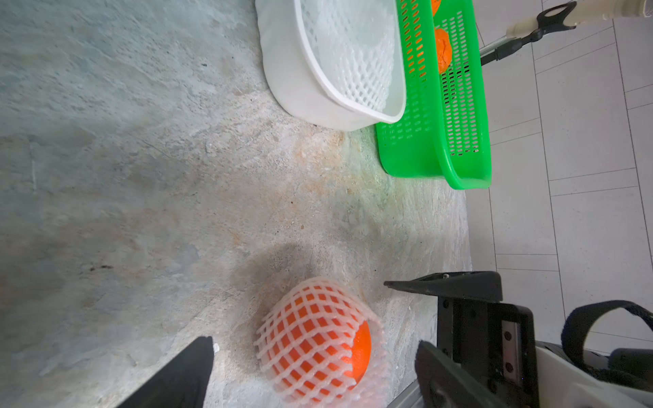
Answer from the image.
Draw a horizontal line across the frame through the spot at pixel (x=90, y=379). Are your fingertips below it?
No.
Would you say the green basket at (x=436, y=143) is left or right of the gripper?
right
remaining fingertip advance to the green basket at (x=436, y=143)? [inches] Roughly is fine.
7 in along the approach axis.
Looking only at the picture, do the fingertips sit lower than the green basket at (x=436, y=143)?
Yes.
